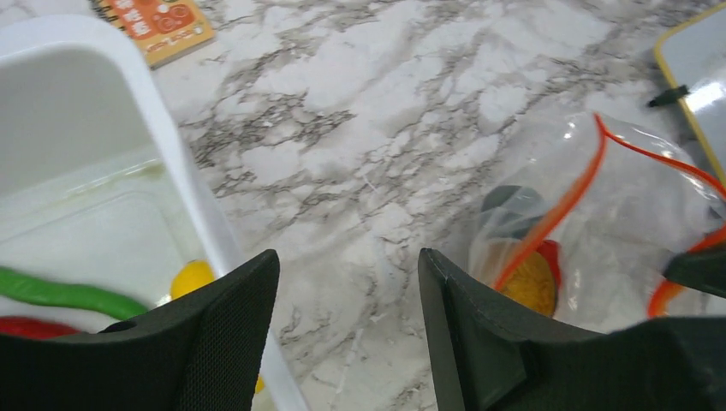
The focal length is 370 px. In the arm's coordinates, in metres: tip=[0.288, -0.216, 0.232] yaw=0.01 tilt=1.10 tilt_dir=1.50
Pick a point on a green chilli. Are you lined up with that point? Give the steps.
Green chilli: at (26, 288)
Where the gripper would land, going straight down: (321, 278)
Gap right in the image ≈ -0.238 m
Gap up in the image ≈ -0.011 m
Image right, in the arm's axes = (cos(yaw), sin(yaw)) = (cos(0.01), sin(0.01)) = (1.000, 0.010)
Image up, in the arm's axes = (-sin(yaw), cos(yaw)) = (-0.010, 1.000)
Move = gap right × image right + gap up × image up = -0.238 × (1.000, 0.010) + (-0.011) × (-0.010, 1.000) = (-0.238, -0.013) m
New position = tip + move = (0.288, -0.216) + (-0.238, -0.013) = (0.050, -0.229) m
Distance to move = √((-0.238)² + (-0.013)²) = 0.238 m
Lined up (within 0.02 m)? 0.238 ≥ 0.02, so no
